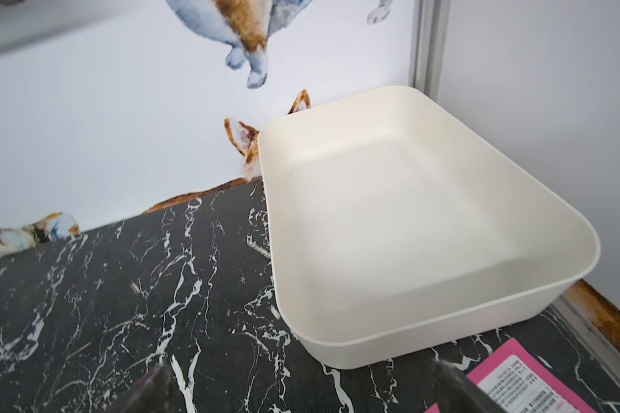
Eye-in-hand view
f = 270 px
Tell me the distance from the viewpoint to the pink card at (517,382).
21.3cm.

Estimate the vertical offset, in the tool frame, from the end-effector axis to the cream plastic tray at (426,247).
Down: 7.3cm.

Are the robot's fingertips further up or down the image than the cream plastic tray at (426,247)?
Down.

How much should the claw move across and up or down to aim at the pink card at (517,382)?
Right: 16.8cm, down: 11.2cm.

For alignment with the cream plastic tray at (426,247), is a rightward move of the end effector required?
Yep.

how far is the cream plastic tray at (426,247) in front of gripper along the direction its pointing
20.5cm.

